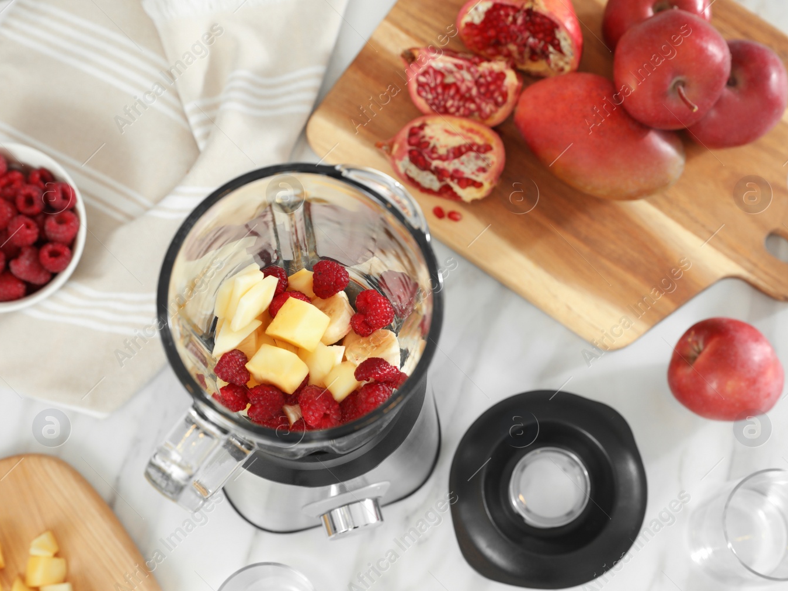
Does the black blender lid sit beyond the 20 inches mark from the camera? yep
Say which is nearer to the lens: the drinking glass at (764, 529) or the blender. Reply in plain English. The blender is nearer.
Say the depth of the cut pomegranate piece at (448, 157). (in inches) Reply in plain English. I'd say 25.8 inches.
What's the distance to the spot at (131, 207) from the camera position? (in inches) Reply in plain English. Roughly 26.9 inches from the viewpoint.
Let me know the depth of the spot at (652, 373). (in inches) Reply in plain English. 26.8 inches.
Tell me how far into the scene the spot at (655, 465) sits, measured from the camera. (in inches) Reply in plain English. The spot at (655, 465) sits about 26.5 inches away.
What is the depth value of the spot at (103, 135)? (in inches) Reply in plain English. Looks like 27.0 inches.
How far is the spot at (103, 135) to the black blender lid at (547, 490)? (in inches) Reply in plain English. They're about 16.6 inches apart.
